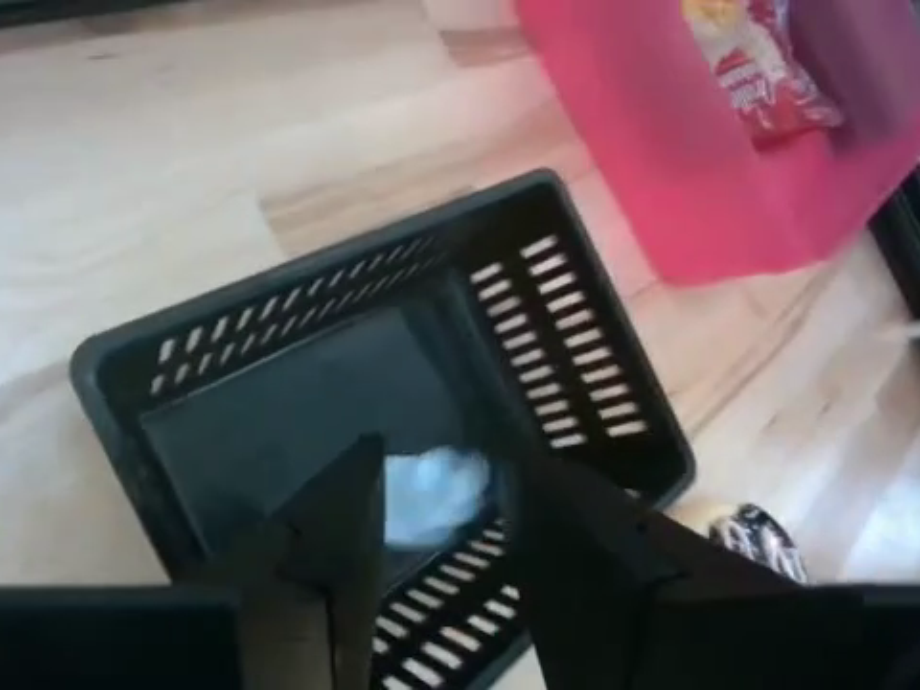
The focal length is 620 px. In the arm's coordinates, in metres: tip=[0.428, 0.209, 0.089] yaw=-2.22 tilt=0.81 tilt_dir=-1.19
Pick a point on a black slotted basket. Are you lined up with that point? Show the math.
Black slotted basket: pixel (543, 328)
Going straight down, the gripper lands at: (278, 500)
Gap right in the picture ≈ 0.084 m
Gap up in the picture ≈ 0.061 m
Picture right, in the arm's axes = (cos(yaw), sin(yaw)) = (cos(-2.22), sin(-2.22)) = (-0.605, -0.797)
Picture up, in the arm's axes = (-sin(yaw), cos(yaw)) = (0.797, -0.605)
Move = gap right * picture right + gap up * picture up = 0.084 * (-0.605, -0.797) + 0.061 * (0.797, -0.605) = (-0.002, -0.104) m
Target = tip + move = (0.428, 0.209) + (-0.002, -0.104) = (0.426, 0.105) m
Distance to move = sqrt((-0.002)^2 + (-0.104)^2) = 0.104 m
Lined up (within 0.02 m)? 0.104 >= 0.02, so no
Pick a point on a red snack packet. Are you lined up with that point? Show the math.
Red snack packet: pixel (752, 77)
Going straight down, the gripper lands at: (278, 500)
Gap right in the picture ≈ 0.259 m
Gap up in the picture ≈ 0.248 m
Picture right, in the arm's axes = (cos(yaw), sin(yaw)) = (cos(-2.22), sin(-2.22)) = (-0.605, -0.797)
Picture up, in the arm's axes = (-sin(yaw), cos(yaw)) = (0.797, -0.605)
Move = gap right * picture right + gap up * picture up = 0.259 * (-0.605, -0.797) + 0.248 * (0.797, -0.605) = (0.041, -0.356) m
Target = tip + move = (0.428, 0.209) + (0.041, -0.356) = (0.469, -0.147) m
Distance to move = sqrt(0.041^2 + (-0.356)^2) = 0.358 m
Lined up (within 0.02 m)? 0.358 >= 0.02, so no
